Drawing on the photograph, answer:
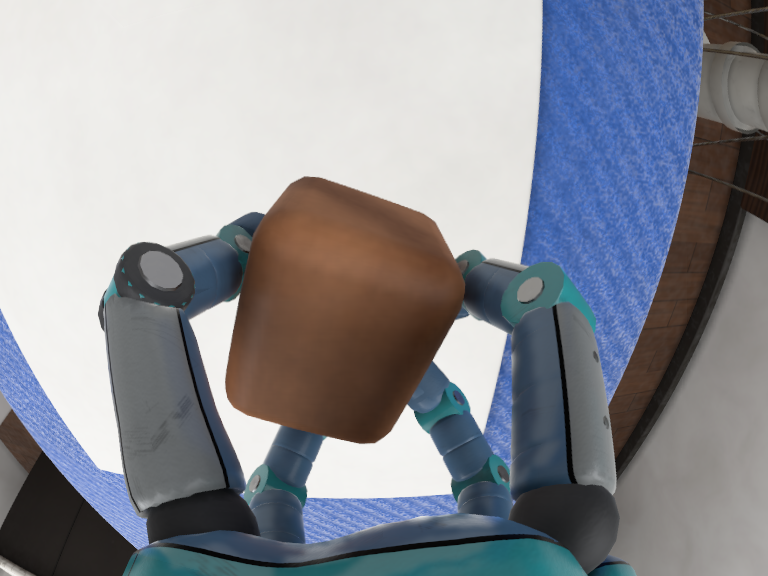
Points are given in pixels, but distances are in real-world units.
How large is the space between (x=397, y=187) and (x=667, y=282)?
4.734 feet

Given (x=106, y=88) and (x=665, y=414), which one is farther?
(x=665, y=414)

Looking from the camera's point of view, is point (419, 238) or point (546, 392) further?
point (419, 238)

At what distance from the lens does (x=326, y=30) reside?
21.4cm

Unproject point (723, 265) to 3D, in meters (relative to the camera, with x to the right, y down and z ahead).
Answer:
(1.329, -0.088, 1.100)

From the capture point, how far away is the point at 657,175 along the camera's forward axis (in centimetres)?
28.1

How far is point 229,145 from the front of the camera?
0.822ft

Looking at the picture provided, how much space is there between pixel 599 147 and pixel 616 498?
2.42 m

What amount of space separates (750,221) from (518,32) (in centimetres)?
151.6

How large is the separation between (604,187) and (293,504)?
0.32 metres

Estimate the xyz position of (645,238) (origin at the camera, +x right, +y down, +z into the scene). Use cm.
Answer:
(25.3, -4.8, 31.2)

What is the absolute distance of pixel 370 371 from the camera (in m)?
0.08

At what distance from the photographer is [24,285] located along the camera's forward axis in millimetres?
298

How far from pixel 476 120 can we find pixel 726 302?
161.7 cm

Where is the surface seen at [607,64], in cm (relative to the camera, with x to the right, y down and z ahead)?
(17.7, -17.7, 23.5)

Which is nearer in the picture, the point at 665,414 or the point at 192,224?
the point at 192,224

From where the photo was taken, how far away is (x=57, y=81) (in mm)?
205

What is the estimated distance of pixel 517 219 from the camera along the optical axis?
286 millimetres

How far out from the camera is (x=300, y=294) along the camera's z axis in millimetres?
70

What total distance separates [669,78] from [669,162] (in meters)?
0.08

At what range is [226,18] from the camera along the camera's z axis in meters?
0.20

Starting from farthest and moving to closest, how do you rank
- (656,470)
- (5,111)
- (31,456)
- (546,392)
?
(31,456) > (656,470) > (5,111) > (546,392)

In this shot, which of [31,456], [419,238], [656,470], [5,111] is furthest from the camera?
[31,456]
